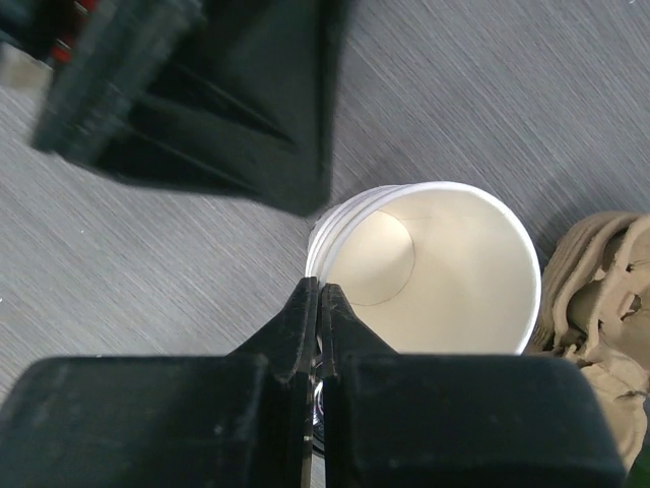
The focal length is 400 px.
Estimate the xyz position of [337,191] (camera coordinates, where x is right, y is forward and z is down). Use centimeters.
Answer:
(0.8, 30.3, -3.9)

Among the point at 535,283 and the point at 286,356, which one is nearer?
the point at 286,356

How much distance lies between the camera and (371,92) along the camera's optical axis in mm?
298

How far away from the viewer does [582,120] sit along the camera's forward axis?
0.31 meters

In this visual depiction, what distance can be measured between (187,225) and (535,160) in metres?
0.28

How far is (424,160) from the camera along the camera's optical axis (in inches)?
12.05

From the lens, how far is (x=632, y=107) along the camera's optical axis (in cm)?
31.7

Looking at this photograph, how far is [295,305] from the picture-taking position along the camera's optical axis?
0.370ft

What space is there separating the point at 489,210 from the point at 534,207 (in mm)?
200

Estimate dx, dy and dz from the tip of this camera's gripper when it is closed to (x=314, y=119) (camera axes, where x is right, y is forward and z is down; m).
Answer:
(0.000, -0.043, -0.051)

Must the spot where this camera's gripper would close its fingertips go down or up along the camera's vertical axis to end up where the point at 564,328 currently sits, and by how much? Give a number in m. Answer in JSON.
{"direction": "down", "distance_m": 0.038}

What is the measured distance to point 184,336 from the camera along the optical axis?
303 millimetres

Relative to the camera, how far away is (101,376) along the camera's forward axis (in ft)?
0.11

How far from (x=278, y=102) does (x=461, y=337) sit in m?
0.13

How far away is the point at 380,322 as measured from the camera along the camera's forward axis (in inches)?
9.00

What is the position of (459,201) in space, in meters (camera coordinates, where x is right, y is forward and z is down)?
(0.052, 0.155, -0.016)

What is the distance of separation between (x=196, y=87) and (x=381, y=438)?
8.3 centimetres

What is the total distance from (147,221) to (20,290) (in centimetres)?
10.6

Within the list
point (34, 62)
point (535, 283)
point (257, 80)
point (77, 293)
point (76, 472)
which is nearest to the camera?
point (76, 472)

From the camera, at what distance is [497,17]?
0.30 metres

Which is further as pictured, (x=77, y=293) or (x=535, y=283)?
(x=77, y=293)

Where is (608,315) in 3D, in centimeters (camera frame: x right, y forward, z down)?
(20.7, 28.9, 5.3)

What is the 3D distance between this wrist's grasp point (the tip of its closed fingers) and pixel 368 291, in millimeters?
102

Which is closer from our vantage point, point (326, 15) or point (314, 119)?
point (326, 15)

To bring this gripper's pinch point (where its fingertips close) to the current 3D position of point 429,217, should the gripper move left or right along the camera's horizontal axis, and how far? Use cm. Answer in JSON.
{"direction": "right", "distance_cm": 5.3}

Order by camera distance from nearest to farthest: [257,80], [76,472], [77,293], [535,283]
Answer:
[76,472] < [257,80] < [535,283] < [77,293]

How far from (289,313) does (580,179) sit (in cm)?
31.1
